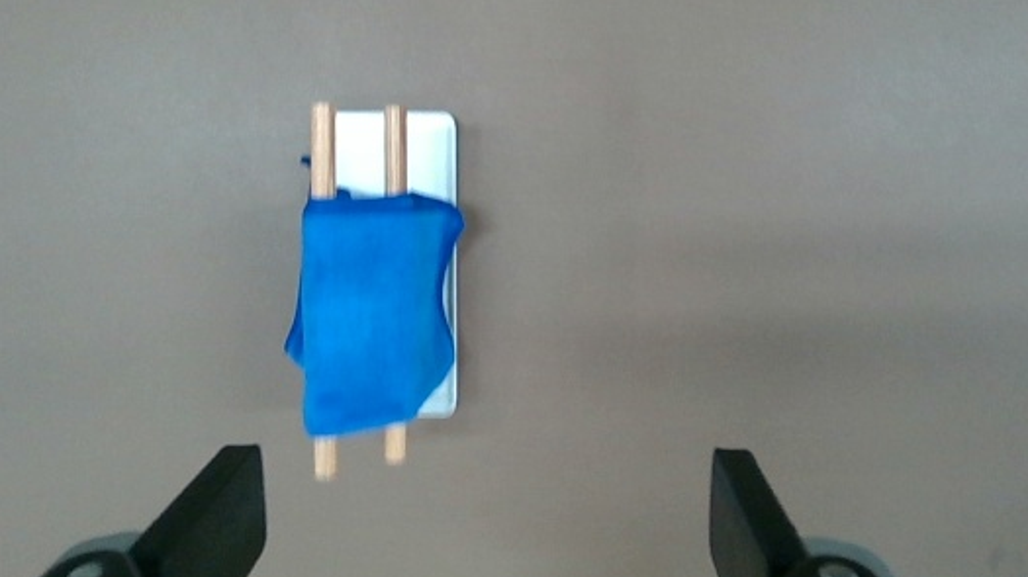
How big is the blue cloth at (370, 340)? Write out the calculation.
Actual size ≈ 15.3 cm
Edges: (364, 429), (381, 198)
Size in the image = √((381 − 364)² + (429 − 198)²) = 232 px
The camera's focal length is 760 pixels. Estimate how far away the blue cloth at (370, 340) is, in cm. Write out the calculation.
Depth = focal length × actual size ÷ size in the image = 760 × 15.3 ÷ 232 = 50.1 cm
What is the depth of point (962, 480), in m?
0.622
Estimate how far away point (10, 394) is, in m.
0.617
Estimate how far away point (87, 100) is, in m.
0.608
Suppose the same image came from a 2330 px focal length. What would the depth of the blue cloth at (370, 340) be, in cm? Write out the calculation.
Depth = focal length × actual size ÷ size in the image = 2330 × 15.3 ÷ 232 = 153.7 cm
